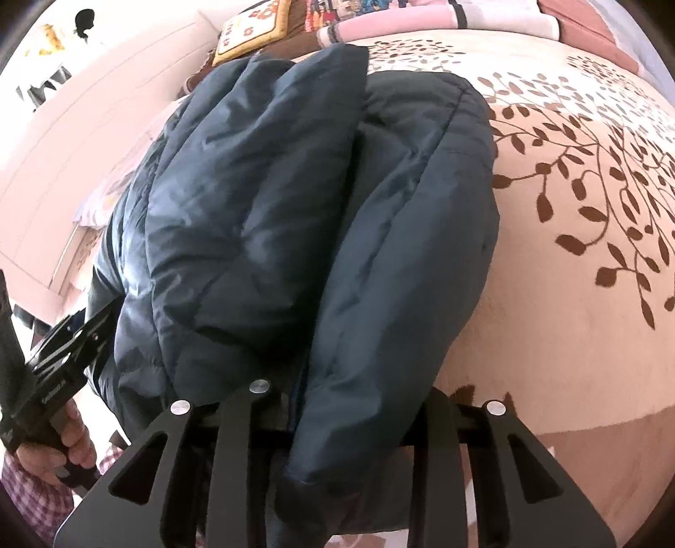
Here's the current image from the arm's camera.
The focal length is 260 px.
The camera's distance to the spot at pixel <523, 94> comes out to 21 cm.
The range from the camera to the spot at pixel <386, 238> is 7 cm.
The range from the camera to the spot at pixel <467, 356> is 13 cm.
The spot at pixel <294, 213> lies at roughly 9 cm from the camera.
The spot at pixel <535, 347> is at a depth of 12 cm.
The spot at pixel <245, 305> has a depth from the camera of 9 cm.
